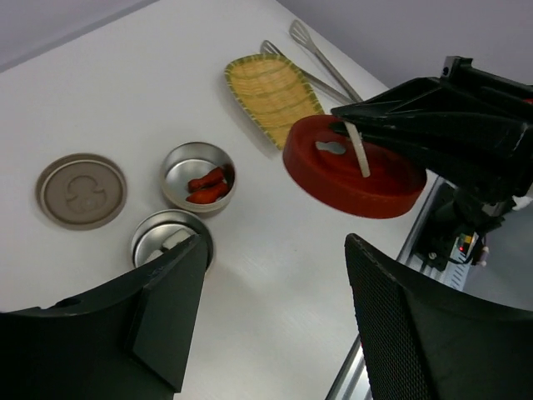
[request] how far left or right do the fingers have to go to be in line with the tan round lid at (80, 191)
In cm, please. Reply in plain English.
[reply] Best guess: 27.8 centimeters left.
[request] Can you confirm the jaws are lined up with the red round lid at (319, 157) to within 3 centimeters?
[reply] no
[request] How deep is the tan round lid at (80, 191) relative to the fingertips, in the gripper's pointing direction? In cm, please. Reply in plain English.
[reply] The tan round lid at (80, 191) is 22.6 centimeters ahead.
[request] Along the approach direction, how far must the gripper still advance to reach the red round lid at (319, 157)? In cm, please. Reply in plain English.
[reply] Looks like 10.0 centimeters.
